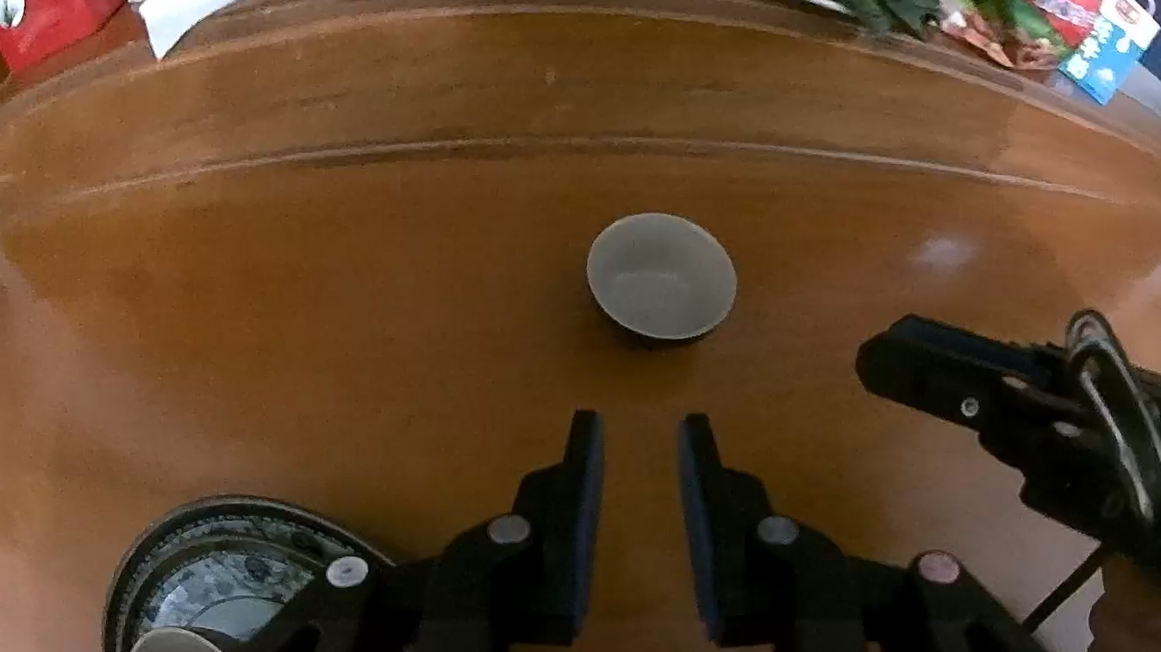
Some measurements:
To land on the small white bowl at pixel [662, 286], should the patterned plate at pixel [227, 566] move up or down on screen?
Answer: Up.
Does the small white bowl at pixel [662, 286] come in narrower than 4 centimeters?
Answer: No.
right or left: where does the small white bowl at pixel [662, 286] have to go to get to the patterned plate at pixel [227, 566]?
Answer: Left.
